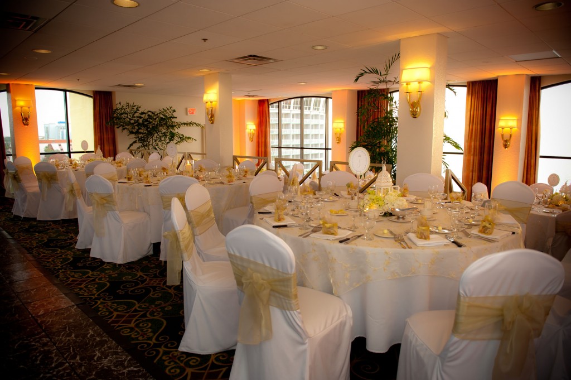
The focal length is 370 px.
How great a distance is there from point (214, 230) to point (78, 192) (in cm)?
270

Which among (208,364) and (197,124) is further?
(197,124)

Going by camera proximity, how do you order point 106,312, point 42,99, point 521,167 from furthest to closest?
point 42,99 → point 521,167 → point 106,312

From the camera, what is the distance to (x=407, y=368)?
2064 mm

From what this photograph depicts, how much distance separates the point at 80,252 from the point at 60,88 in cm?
819

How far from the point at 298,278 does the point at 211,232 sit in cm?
123

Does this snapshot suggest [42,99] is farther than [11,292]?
Yes

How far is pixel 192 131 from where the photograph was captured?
45.8ft

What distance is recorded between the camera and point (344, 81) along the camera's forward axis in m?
9.74

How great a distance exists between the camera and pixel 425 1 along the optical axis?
3752 millimetres

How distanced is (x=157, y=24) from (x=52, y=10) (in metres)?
1.09

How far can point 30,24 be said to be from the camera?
177 inches

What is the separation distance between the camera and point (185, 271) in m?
2.75

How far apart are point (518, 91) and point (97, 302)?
9.02 meters

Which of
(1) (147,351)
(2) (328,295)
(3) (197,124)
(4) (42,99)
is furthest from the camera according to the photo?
(3) (197,124)

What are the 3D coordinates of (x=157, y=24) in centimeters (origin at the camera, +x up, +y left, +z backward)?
(202, 157, -457)

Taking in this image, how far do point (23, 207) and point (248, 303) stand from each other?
7255 mm

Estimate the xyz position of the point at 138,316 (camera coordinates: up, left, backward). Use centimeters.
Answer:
(-115, 134, -340)

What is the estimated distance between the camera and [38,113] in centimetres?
1117

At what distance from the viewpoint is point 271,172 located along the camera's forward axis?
5.59 meters

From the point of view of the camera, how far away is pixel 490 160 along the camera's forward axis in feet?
30.5

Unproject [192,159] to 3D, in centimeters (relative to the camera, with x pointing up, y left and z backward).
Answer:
(81, 253, -1008)

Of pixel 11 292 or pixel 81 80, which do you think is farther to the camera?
pixel 81 80
